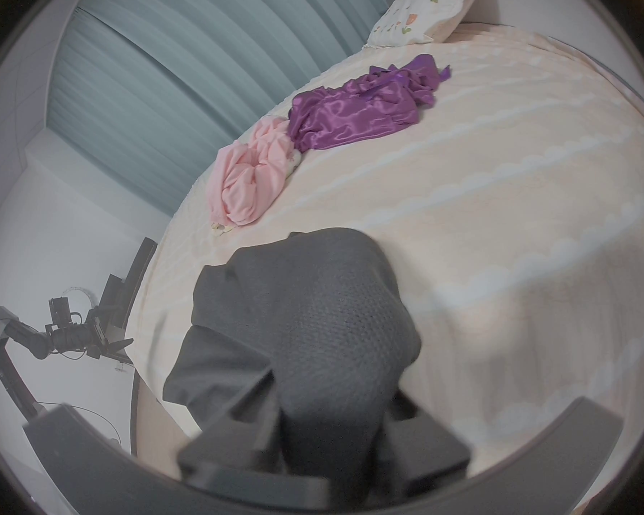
Which is further off, pixel column 161, row 217 or pixel column 182, row 152?
=> Pixel column 161, row 217
What distance separates pixel column 255, row 175 from the camera?
=> 0.26 meters
the depth at pixel column 165, row 222?
=> 2.11 meters
What distance separates pixel column 325, row 101 from the camera?
=> 0.24 meters
Which is closer: pixel column 192, row 183, pixel column 389, row 174?
=> Pixel column 389, row 174
What is the true 3D distance from pixel column 182, row 152 to pixel column 325, row 101?
=> 2.00 meters
